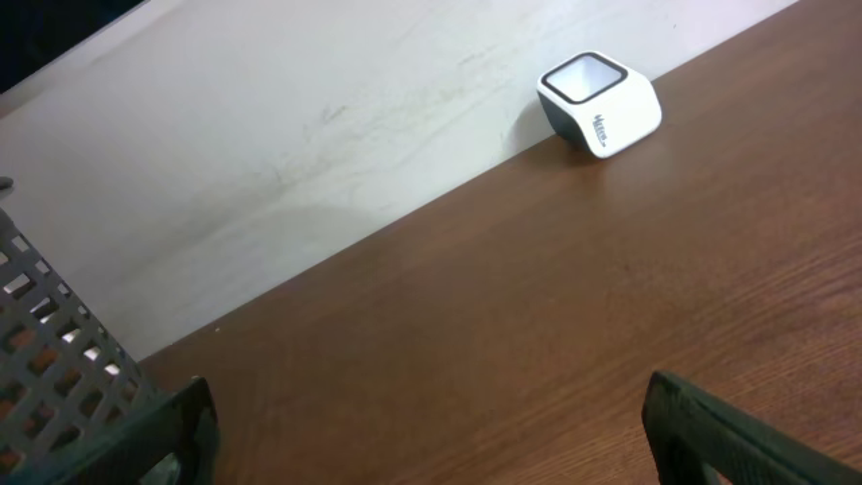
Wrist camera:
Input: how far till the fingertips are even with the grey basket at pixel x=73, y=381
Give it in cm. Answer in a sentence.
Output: The grey basket at pixel x=73, y=381 lies ahead of the gripper tips, along the gripper axis, by 16.7 cm.
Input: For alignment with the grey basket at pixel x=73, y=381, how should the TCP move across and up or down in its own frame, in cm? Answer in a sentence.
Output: To line the gripper up with the grey basket at pixel x=73, y=381 in its own frame, it should move 26.2 cm to the left and 15.7 cm down.
